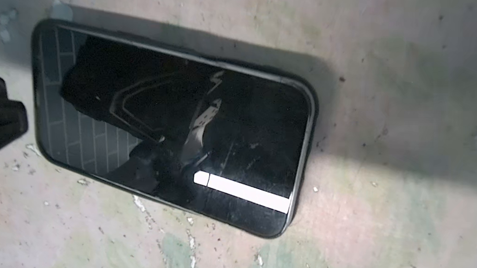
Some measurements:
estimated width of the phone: 7.8 centimetres
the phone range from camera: 15.9 centimetres
